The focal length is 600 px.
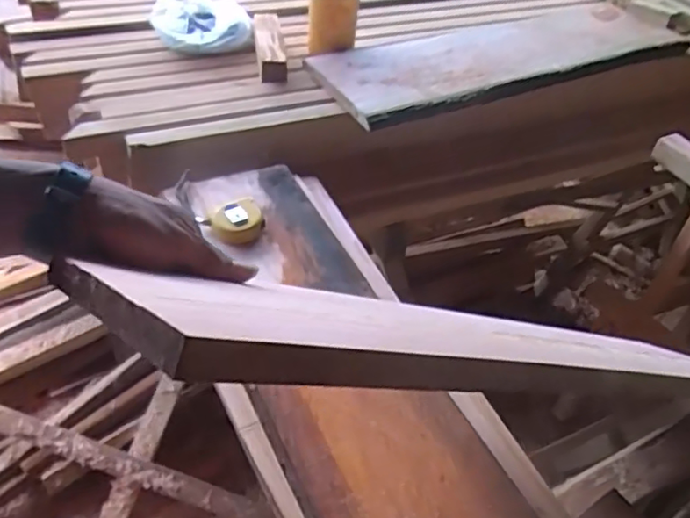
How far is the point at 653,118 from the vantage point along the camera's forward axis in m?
1.351

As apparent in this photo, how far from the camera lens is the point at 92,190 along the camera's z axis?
39.4cm

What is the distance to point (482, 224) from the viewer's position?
5.538ft

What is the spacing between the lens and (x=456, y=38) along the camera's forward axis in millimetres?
1247

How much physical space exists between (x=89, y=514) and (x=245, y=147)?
0.975m

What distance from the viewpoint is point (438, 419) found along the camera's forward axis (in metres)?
0.646

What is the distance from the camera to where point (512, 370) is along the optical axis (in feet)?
1.254

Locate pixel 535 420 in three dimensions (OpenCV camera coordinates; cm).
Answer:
(52.5, 44.8, 166.8)

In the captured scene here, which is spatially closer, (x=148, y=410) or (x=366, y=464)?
(x=366, y=464)

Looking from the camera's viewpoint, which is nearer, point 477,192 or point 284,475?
point 284,475

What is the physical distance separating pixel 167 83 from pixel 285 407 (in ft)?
2.308

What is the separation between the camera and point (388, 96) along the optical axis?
104.8 centimetres

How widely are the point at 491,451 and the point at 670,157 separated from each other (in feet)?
2.579

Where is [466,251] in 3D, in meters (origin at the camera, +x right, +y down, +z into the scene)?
(0.332, -0.020, 1.649)

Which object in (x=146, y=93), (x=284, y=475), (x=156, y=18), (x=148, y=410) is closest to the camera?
(x=284, y=475)

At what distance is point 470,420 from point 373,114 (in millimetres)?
554

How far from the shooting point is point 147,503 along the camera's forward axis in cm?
143.4

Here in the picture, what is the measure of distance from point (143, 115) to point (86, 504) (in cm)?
96.2

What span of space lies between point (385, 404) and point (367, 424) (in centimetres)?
3.0

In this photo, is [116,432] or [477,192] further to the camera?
[116,432]

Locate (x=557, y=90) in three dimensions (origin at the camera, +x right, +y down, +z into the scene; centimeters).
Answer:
(41.2, -32.7, 117.4)

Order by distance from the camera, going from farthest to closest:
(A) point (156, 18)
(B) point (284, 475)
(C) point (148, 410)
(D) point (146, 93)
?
(C) point (148, 410), (A) point (156, 18), (D) point (146, 93), (B) point (284, 475)

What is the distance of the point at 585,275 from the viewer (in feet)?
6.886
